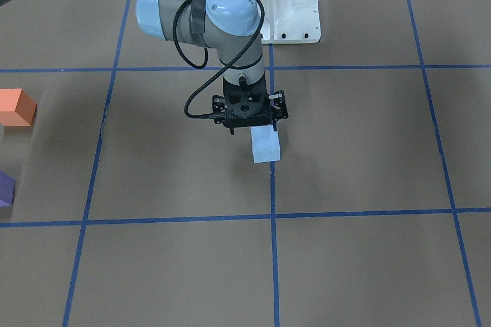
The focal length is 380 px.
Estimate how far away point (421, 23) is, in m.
1.080
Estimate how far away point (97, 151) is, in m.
0.877
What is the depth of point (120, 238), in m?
0.798
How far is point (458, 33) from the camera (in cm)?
107.4
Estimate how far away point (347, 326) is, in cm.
74.9
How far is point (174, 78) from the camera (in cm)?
97.1
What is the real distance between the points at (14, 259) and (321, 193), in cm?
64.1
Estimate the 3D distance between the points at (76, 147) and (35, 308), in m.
0.347
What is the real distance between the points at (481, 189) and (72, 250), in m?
0.893
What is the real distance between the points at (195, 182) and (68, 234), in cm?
27.5
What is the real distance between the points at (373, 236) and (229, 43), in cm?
49.1
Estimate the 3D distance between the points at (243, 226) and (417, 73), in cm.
59.9
